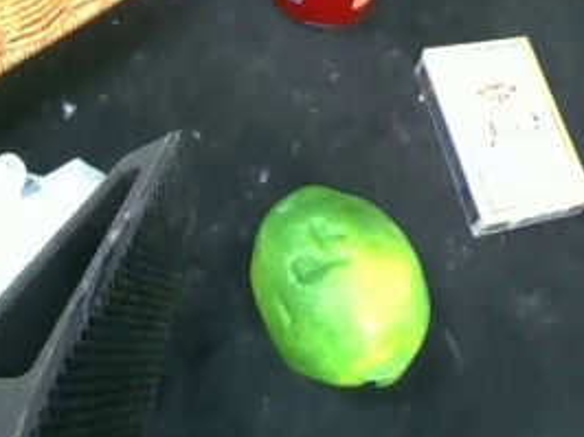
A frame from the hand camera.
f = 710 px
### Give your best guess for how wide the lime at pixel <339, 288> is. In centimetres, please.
6.6

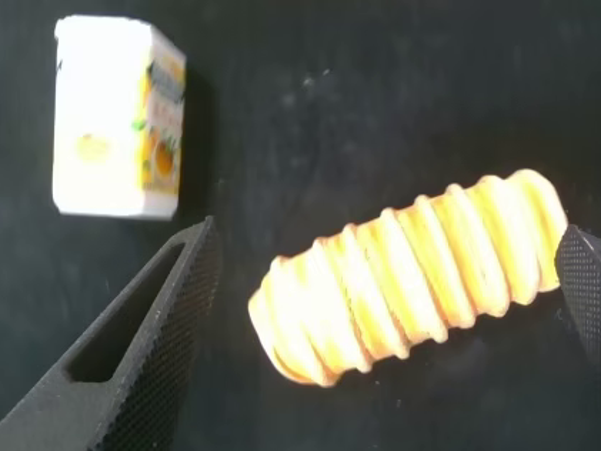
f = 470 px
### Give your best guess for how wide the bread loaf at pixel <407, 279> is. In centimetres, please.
6.1

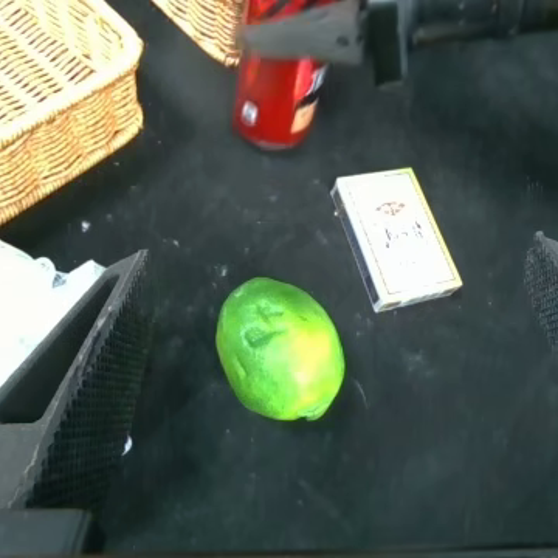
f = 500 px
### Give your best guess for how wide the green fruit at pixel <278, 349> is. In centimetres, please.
6.6

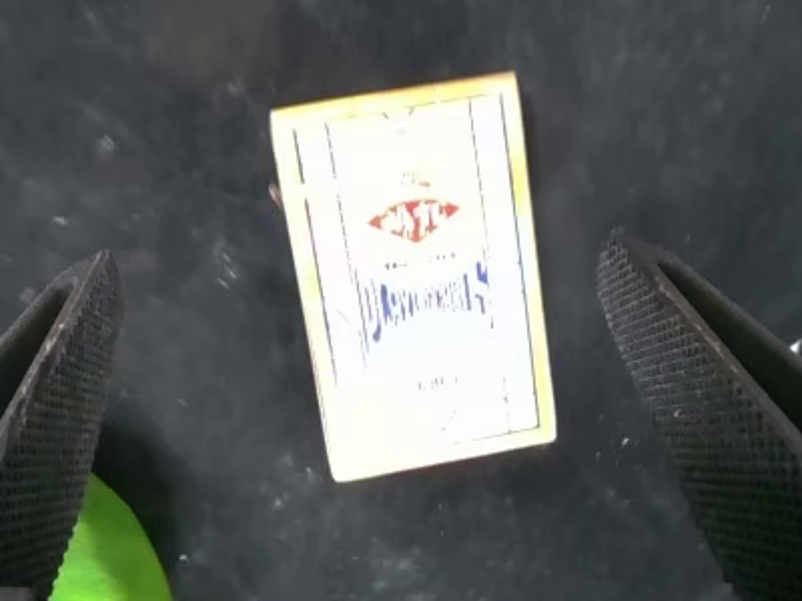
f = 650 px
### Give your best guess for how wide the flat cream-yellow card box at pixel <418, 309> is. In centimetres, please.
6.2

